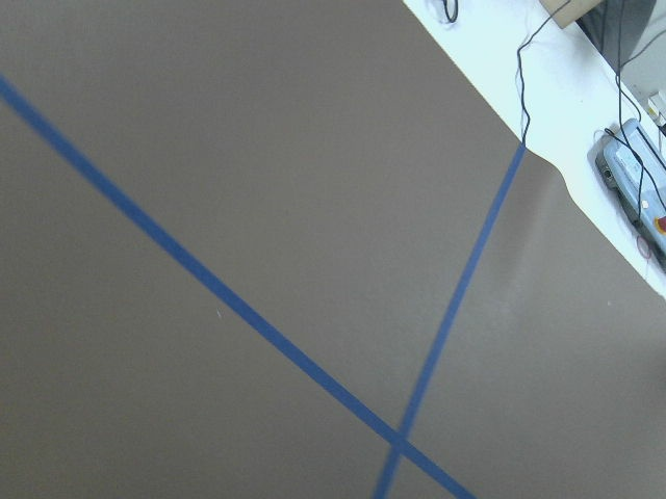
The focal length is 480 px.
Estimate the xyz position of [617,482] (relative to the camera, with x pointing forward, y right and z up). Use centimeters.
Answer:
(50.7, 29.9, -24.4)

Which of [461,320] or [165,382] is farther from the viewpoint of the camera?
[461,320]

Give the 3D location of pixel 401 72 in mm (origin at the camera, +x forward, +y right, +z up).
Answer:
(475, 66, 177)

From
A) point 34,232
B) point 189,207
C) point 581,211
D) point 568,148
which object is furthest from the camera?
point 568,148

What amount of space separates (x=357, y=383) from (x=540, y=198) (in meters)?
0.346

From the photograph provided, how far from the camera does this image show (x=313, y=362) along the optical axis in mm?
339

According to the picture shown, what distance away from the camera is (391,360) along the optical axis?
14.93 inches

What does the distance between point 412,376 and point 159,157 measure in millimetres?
250

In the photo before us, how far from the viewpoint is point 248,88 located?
365 mm

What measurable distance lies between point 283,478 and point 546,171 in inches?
18.60

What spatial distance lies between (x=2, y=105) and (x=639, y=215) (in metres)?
0.963

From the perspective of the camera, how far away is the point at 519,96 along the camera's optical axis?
805mm

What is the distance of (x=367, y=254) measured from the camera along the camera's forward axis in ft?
1.288

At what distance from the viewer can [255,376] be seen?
0.312m

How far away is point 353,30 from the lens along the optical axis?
44.8cm

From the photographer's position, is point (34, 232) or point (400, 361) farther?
point (400, 361)

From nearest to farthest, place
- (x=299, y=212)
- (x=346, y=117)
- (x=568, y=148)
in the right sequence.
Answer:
(x=299, y=212) < (x=346, y=117) < (x=568, y=148)

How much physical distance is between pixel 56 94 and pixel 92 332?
0.467ft

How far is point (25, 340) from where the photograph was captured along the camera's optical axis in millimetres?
248

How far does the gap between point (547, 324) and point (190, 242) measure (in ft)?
1.261

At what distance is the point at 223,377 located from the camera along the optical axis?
300 millimetres

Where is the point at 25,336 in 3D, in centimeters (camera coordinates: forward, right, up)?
(24.8, -15.8, -4.3)

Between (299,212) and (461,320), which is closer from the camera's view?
(299,212)
